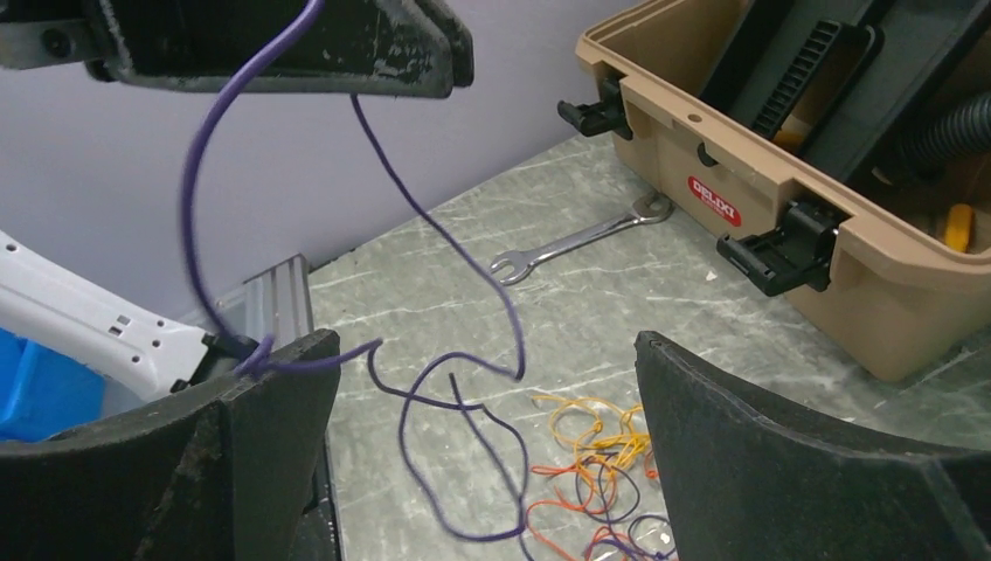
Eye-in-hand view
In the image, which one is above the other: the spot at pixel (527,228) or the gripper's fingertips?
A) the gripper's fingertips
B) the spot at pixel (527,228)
B) the spot at pixel (527,228)
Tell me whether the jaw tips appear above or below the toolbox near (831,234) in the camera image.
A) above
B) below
B) below
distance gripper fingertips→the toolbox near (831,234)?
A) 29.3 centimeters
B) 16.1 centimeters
A) 29.3 centimeters
